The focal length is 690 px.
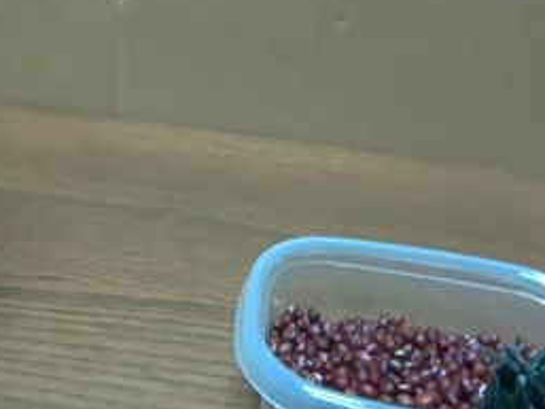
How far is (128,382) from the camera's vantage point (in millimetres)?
348

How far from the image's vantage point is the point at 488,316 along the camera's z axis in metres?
0.357

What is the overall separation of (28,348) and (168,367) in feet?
0.245

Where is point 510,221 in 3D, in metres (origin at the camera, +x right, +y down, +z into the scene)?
(0.172, 0.011, 0.553)

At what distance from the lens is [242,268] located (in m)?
0.448

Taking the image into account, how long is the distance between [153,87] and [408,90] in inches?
8.72

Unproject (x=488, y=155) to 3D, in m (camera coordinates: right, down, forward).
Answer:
(0.181, -0.044, 0.629)

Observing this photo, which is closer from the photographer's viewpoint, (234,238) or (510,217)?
(234,238)

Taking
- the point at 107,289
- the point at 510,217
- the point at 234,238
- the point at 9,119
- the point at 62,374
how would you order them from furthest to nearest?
the point at 9,119 > the point at 510,217 > the point at 234,238 > the point at 107,289 > the point at 62,374

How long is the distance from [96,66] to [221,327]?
0.319 metres

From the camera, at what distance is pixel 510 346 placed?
0.357 m

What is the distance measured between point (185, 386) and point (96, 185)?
21.5 centimetres

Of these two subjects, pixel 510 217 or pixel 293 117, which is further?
pixel 293 117

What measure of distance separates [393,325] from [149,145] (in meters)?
0.306

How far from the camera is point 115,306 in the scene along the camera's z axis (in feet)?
1.303

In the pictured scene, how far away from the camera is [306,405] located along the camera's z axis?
26.1 centimetres

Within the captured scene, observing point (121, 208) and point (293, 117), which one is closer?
point (121, 208)

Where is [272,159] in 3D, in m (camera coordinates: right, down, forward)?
(-0.003, -0.038, 0.593)

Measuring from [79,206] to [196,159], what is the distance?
12.3 cm

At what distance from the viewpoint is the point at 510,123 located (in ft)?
2.017

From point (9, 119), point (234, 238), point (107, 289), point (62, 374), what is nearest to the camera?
point (62, 374)

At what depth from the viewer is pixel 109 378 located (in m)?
0.347

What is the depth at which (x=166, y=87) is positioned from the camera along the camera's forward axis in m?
0.616
